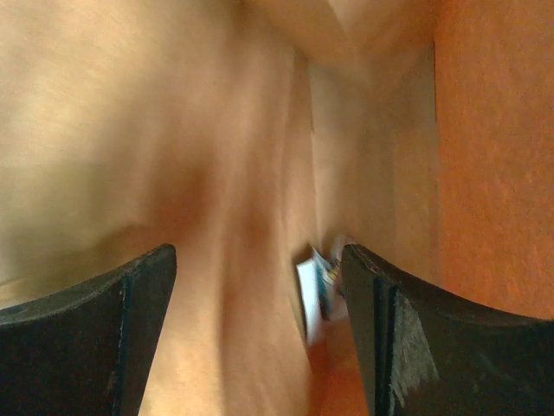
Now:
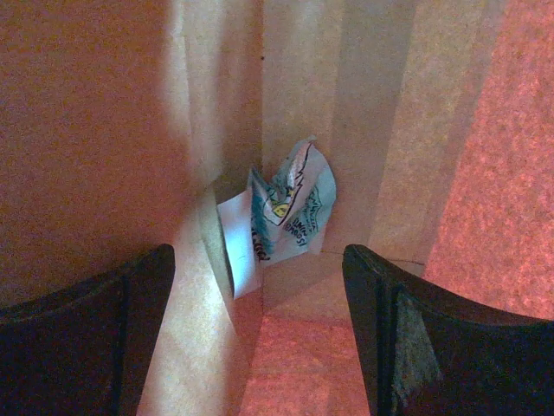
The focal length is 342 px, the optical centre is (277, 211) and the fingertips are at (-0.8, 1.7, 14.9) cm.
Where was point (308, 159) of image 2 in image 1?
[347, 244]
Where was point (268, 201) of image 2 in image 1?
[325, 270]
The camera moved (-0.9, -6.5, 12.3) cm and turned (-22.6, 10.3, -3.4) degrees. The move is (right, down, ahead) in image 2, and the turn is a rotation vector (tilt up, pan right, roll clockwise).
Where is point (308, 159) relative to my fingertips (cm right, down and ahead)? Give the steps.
In image 1: (347, 244)
Lens distortion: small
Corrected for the turn = (347, 244) rotated by (22.6, -10.3, 3.4) degrees = (287, 109)
Shift in y = 109 - 159 = -50 px
Pixels from centre = 109 - 211 = -102 px
Depth = (focal length * move down - pixels from centre * move ahead) / shift = (342 * (-6.5) - (-102) * 12.3) / (-50) = (-2223 - (-1254.6)) / (-50) = -968.4 / (-50) = 19.4 cm
Right of the camera = (x - centre x) * depth / focal length = (308 - 277) * 19.4 / 342 = 1.8 cm
Down from the camera = (y - centre y) * depth / focal length = (159 - 211) * 19.4 / 342 = -2.9 cm
Offset = (right, down, depth) - fingertips = (1.8, -2.9, 19.4) - (-0.8, 1.7, 14.9) = (2.6, -4.6, 4.5) cm
Between the fingers? no
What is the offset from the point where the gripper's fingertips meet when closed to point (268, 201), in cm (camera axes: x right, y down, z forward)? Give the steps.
In image 1: (325, 270)
Lens distortion: small
Corrected for the turn = (325, 270) rotated by (22.6, -10.3, 3.4) degrees = (263, 134)
Shift in y = 134 - 201 = -67 px
Pixels from centre = 134 - 211 = -77 px
Depth = (focal length * move down - pixels from centre * move ahead) / shift = (342 * (-6.5) - (-77) * 12.3) / (-67) = (-2223 - (-947.1)) / (-67) = -1275.9 / (-67) = 19.0 cm
Right of the camera = (x - centre x) * depth / focal length = (268 - 277) * 19.0 / 342 = -0.5 cm
Down from the camera = (y - centre y) * depth / focal length = (201 - 211) * 19.0 / 342 = -0.6 cm
Offset = (right, down, depth) - fingertips = (-0.5, -0.6, 19.0) - (-0.8, 1.7, 14.9) = (0.3, -2.3, 4.1) cm
Between the fingers? no
